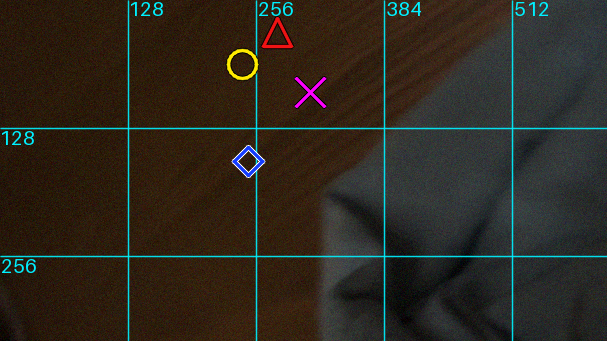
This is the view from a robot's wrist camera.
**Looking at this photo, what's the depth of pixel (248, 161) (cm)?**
39.8 cm

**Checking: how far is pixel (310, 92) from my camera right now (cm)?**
35.8 cm

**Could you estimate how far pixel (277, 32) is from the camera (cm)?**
36.4 cm

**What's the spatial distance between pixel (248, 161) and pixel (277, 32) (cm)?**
9.1 cm

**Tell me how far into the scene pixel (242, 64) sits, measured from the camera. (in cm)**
38.5 cm

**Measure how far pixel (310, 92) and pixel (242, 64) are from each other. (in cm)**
5.6 cm

